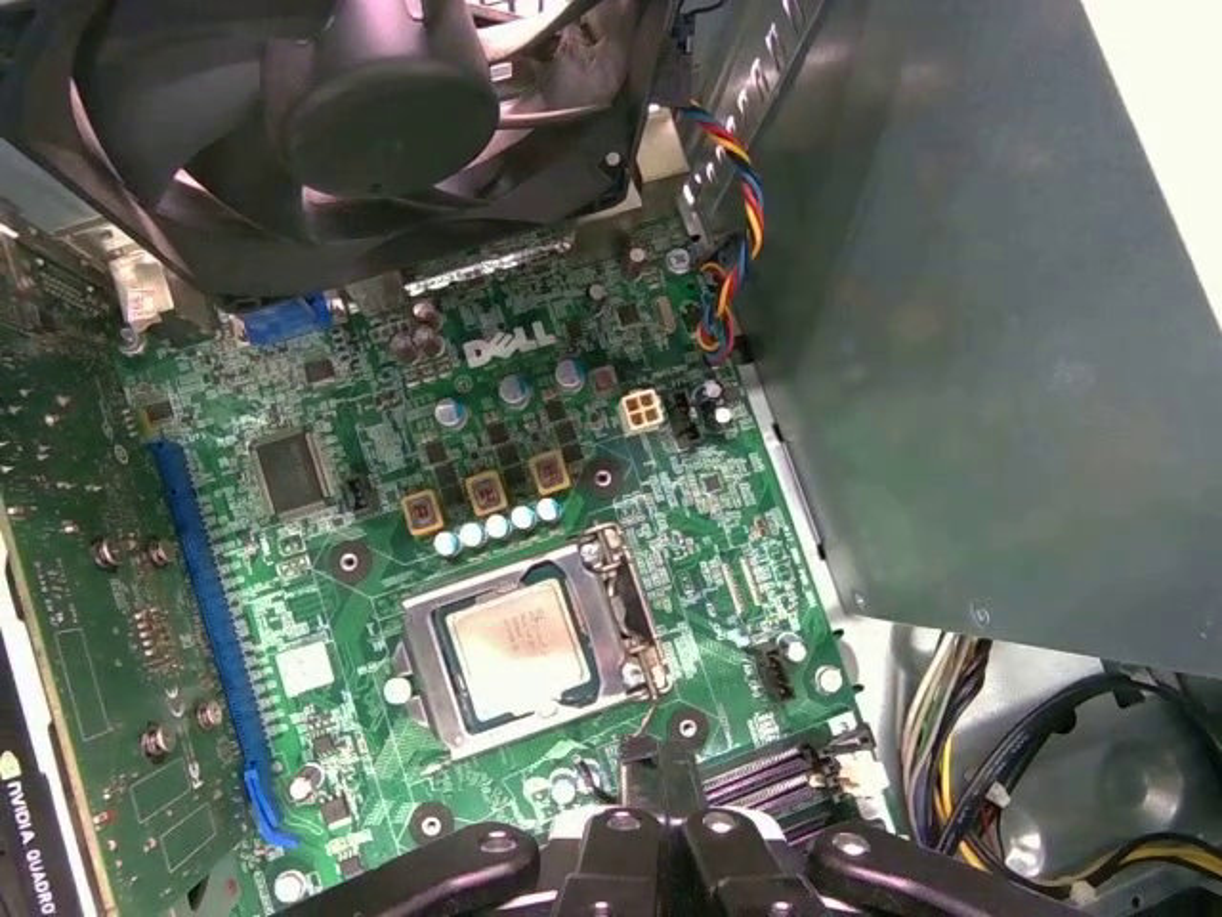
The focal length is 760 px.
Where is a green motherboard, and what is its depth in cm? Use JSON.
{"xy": [413, 482], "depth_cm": 21.4}
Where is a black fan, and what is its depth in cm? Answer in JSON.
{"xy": [287, 144], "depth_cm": 11.6}
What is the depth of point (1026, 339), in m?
0.119
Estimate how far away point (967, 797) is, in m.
0.206
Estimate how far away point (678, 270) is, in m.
0.229
